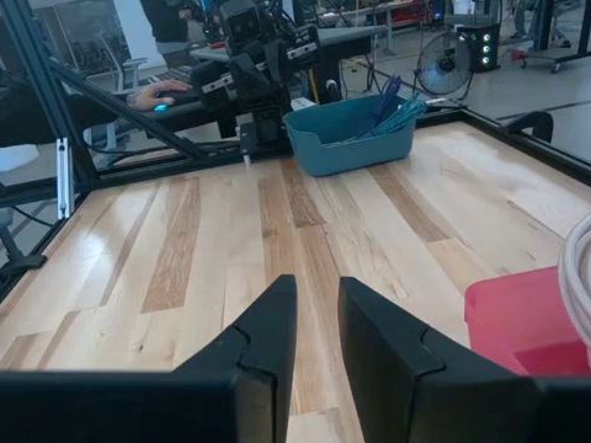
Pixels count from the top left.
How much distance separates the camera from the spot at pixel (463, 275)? I'd say 0.383m.
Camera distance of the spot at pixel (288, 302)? Somewhere near 0.087m.
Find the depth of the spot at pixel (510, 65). It's roughly 4.971m from the lens.
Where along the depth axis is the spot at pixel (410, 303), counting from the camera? Somewhere near 0.359m.
